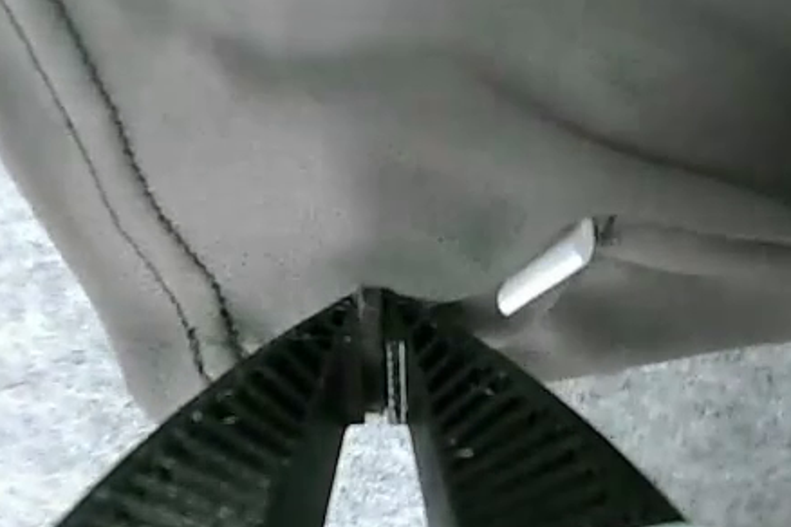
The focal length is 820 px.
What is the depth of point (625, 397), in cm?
16.9
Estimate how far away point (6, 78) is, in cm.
13.5
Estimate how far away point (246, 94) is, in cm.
13.8
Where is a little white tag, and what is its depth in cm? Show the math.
Pixel: (546, 271)
Edge pixels: (498, 311), (598, 231)
Apparent size = sqrt((598 - 498)^2 + (311 - 231)^2) = 128 px
Physical size: about 2.2 cm
Distance from the camera = focal length * physical size / apparent size = 820 * 2.2 / 128 = 14.1 cm
